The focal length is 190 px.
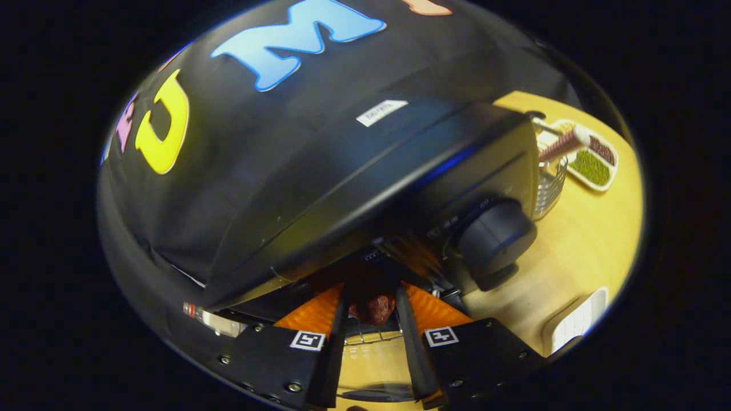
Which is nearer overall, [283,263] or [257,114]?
[283,263]

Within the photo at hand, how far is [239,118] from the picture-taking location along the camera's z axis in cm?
27.0

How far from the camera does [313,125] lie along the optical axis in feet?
1.055

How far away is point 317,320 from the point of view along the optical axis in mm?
81

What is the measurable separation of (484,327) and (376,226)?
78mm

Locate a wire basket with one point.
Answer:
[551, 185]

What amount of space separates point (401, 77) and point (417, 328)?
426 millimetres

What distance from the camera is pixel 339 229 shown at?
63mm

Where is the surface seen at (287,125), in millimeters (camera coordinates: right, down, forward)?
(-163, -194, 312)

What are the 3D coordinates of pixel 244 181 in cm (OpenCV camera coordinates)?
(-28.3, -7.3, 34.9)

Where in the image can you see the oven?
[365, 177]

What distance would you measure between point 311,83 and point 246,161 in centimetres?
23.5

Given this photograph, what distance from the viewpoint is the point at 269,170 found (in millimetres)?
359

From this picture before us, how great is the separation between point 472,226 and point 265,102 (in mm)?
413

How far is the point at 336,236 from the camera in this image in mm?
64

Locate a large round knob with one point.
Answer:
[494, 237]

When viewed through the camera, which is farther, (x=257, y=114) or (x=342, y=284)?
(x=257, y=114)

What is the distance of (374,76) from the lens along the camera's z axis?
269mm

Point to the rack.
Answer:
(371, 338)

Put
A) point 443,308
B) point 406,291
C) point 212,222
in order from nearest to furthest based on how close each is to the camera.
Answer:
point 443,308 → point 406,291 → point 212,222

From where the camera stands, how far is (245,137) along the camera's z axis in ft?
0.983
